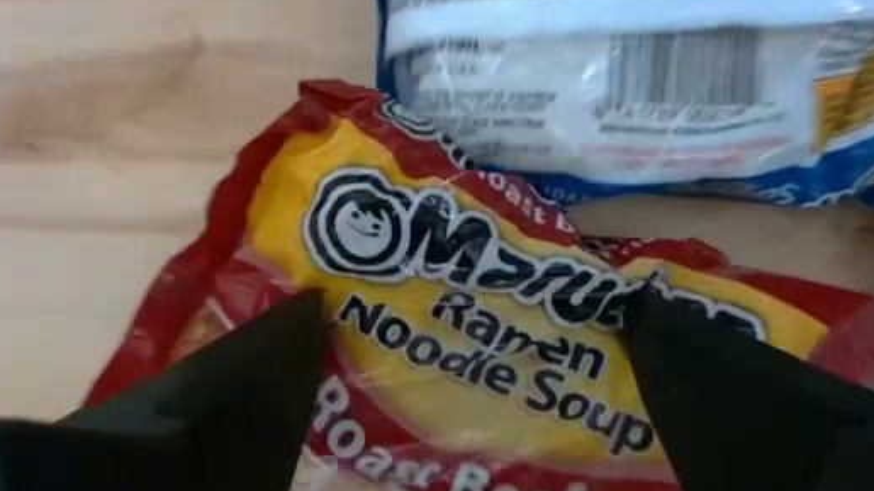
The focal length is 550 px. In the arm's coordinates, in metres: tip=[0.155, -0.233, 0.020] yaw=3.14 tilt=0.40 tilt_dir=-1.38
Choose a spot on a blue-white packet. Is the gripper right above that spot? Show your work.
Blue-white packet: pixel (642, 50)
Going straight down, the gripper lands at: (482, 314)
Offset right in the image ≈ 0.033 m
Offset up in the image ≈ 0.054 m
Image right, in the arm's axes = (cos(yaw), sin(yaw)) = (cos(3.14), sin(3.14)) = (-1.000, 0.002)
Image up, in the arm's axes = (-sin(yaw), cos(yaw)) = (-0.002, -1.000)
Move = offset right × image right + offset up × image up = 0.033 × (-1.000, 0.002) + 0.054 × (-0.002, -1.000) = (-0.033, -0.054) m
New position = tip + move = (0.155, -0.233) + (-0.033, -0.054) = (0.122, -0.287) m
Distance to move = √((-0.033)² + (-0.054)²) = 0.063 m
Lined up (within 0.02 m)? 0.063 ≥ 0.02, so no
